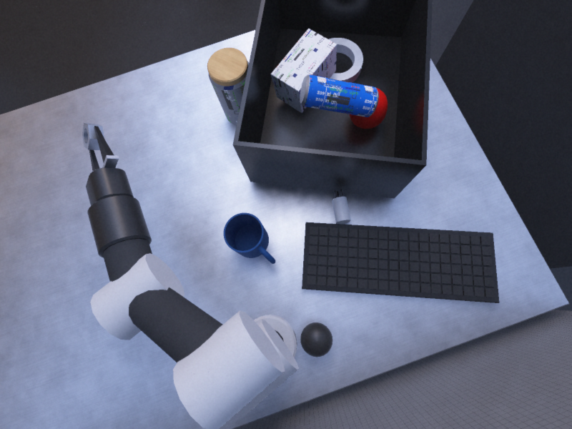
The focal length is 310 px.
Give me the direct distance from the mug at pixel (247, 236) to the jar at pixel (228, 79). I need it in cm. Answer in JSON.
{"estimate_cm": 29.3}
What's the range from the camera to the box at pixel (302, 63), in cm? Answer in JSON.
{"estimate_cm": 60.4}
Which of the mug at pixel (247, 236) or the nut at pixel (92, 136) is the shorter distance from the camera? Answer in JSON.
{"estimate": "nut"}
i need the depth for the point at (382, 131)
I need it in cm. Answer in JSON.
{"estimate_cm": 66.8}
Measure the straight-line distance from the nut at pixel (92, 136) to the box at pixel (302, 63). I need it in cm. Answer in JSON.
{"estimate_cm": 39.2}
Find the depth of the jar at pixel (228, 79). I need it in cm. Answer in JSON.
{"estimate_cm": 54.7}
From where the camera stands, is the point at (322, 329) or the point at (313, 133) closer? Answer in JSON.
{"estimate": "point at (322, 329)"}
